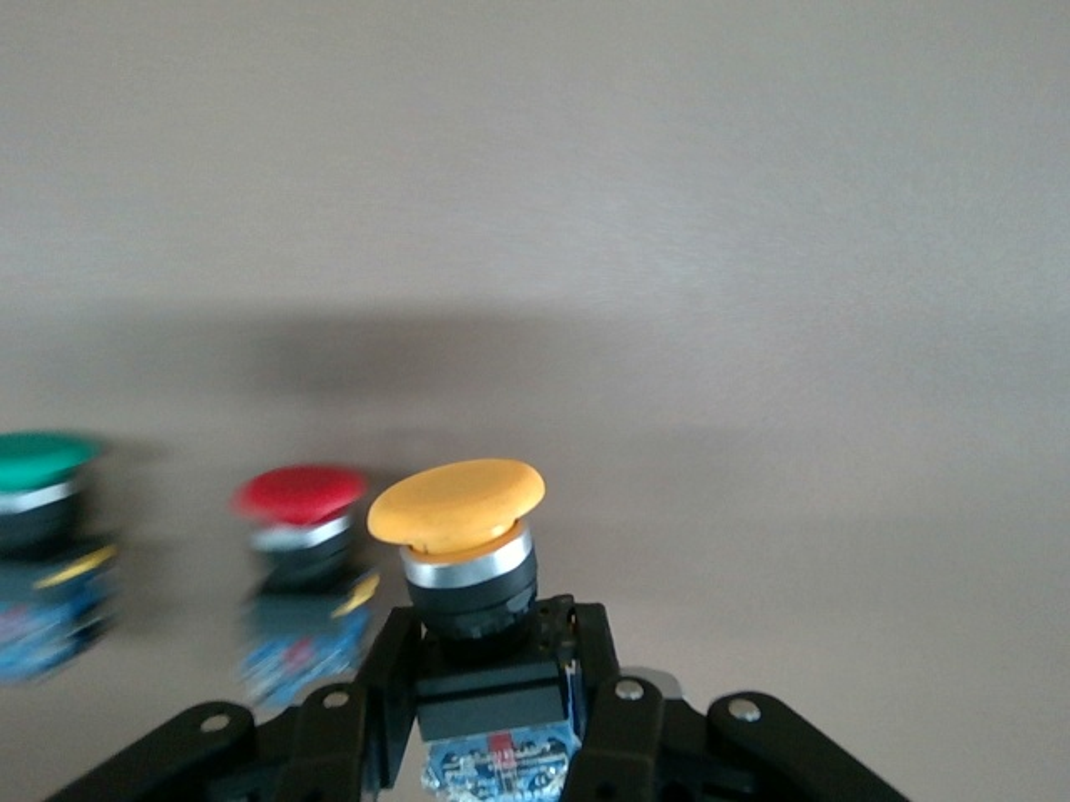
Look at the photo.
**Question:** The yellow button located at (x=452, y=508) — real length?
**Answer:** Physically, the yellow button located at (x=452, y=508) is about 0.041 m in length.

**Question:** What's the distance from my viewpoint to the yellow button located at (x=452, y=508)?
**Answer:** The depth at the yellow button located at (x=452, y=508) is 0.145 m.

